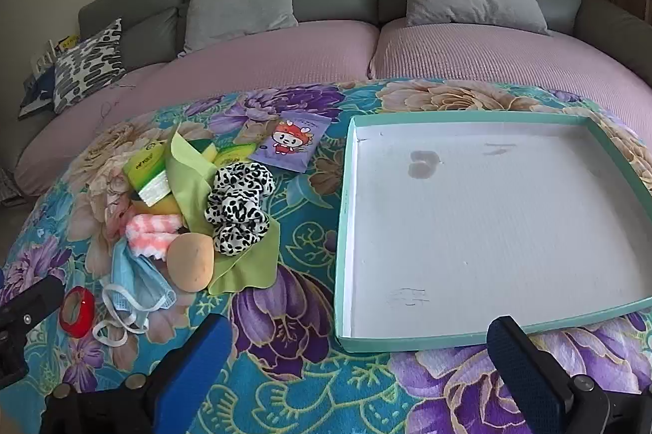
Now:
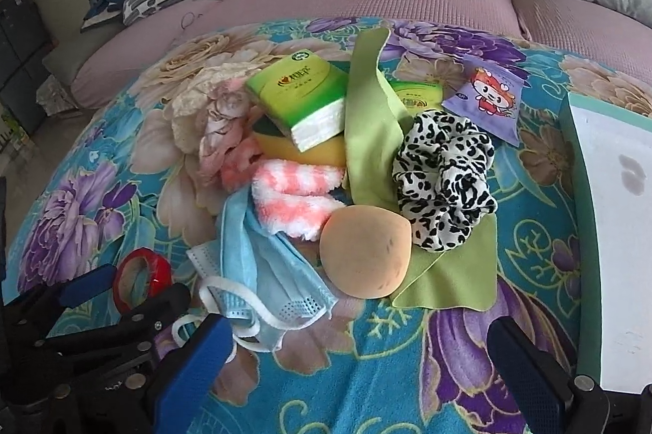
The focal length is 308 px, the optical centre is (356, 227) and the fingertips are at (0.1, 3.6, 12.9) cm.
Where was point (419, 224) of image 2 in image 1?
[216, 238]
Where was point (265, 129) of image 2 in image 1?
[135, 197]
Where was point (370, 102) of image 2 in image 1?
[177, 169]
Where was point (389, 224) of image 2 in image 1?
[196, 240]
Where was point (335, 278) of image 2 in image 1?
[175, 280]
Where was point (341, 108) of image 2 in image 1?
[166, 176]
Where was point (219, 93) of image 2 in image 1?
[111, 177]
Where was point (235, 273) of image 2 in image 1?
[118, 281]
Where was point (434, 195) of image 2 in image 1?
[224, 218]
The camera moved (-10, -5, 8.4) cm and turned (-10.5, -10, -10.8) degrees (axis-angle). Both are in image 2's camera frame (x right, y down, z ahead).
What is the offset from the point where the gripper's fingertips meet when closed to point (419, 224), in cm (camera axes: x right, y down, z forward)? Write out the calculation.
Match in image 1: (216, 238)
Lens distortion: too large to triangulate
Depth ≈ 15.7 cm
Right of the camera = (x - centre x) × depth / focal length = (419 - 356) × 15.7 / 308 = 3.2 cm
Down from the camera = (y - centre y) × depth / focal length = (224 - 227) × 15.7 / 308 = -0.2 cm
Offset = (right, down, depth) - fingertips = (3.2, -0.2, 15.7) - (0.1, 3.6, 12.9) = (3.1, -3.8, 2.8) cm
Would the fingertips close on that exact spot? no
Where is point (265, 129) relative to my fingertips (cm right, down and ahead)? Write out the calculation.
Match in image 1: (135, 197)
Lens distortion: too large to triangulate
Depth ≈ 17.5 cm
Right of the camera ≈ -5.6 cm
Down from the camera ≈ -5.9 cm
Offset = (right, down, depth) - fingertips = (-5.6, -5.9, 17.5) - (0.1, 3.6, 12.9) = (-5.7, -9.5, 4.6) cm
Would the fingertips close on that exact spot? no
